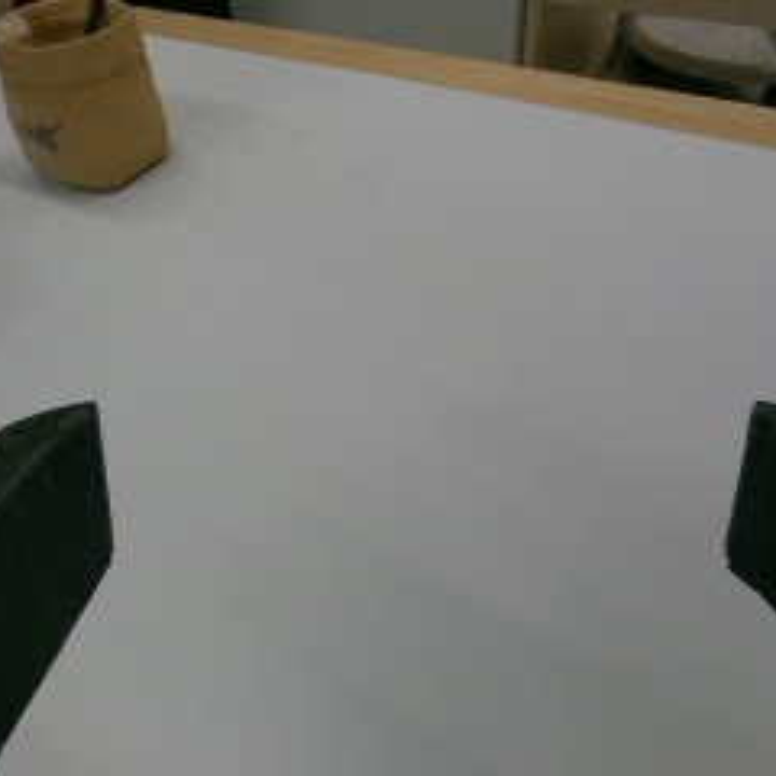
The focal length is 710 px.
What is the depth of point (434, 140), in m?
0.39
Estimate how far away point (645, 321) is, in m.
0.27
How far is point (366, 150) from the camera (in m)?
0.39
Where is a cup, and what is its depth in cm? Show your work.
Position in the image: (75, 98)
Edges: (7, 114), (150, 76)
Apparent size = sqrt((150 - 7)**2 + (114 - 76)**2) = 148 px
True size ~ 7.7 cm
Distance from the camera = focal length * true size / apparent size = 710 * 7.7 / 148 = 36.9 cm
